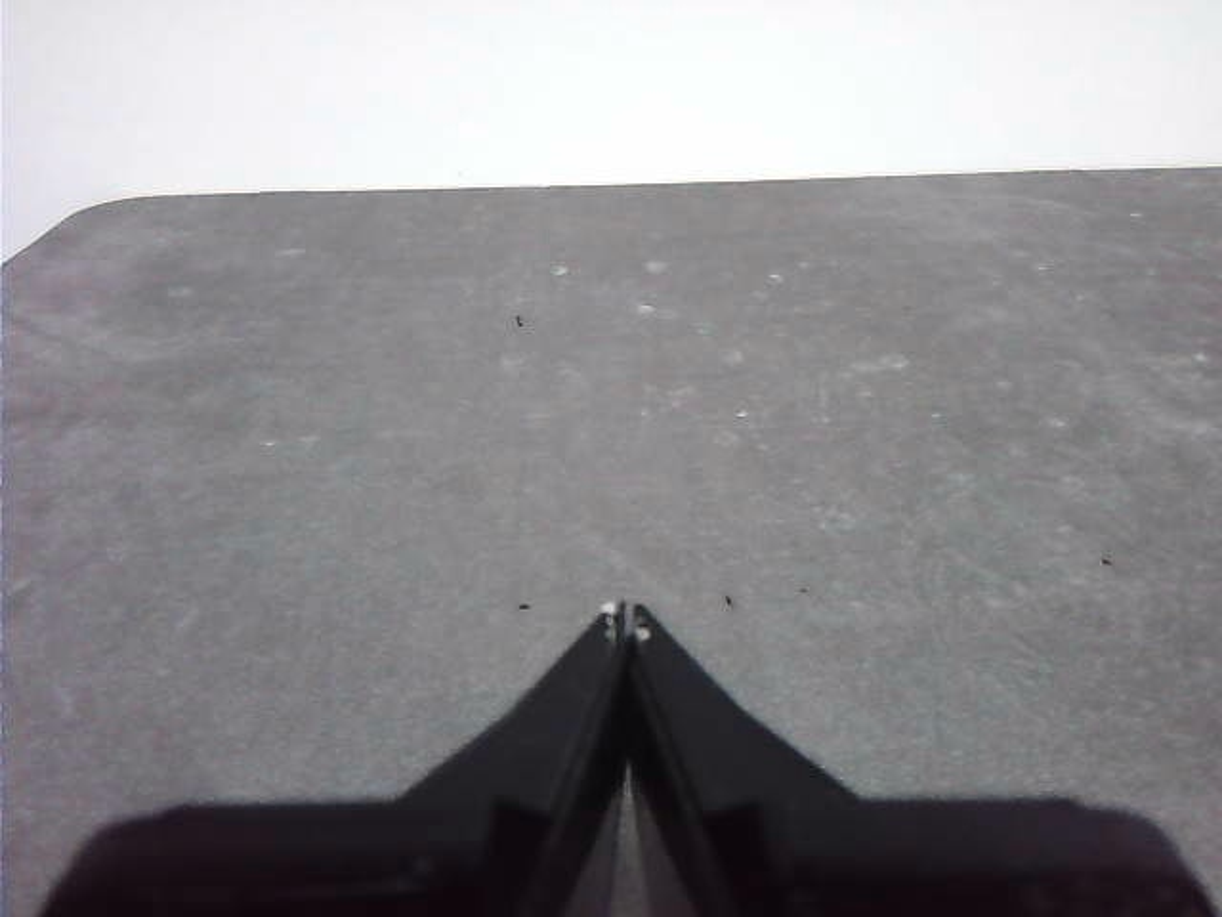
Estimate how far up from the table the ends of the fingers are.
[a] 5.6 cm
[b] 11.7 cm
[b] 11.7 cm
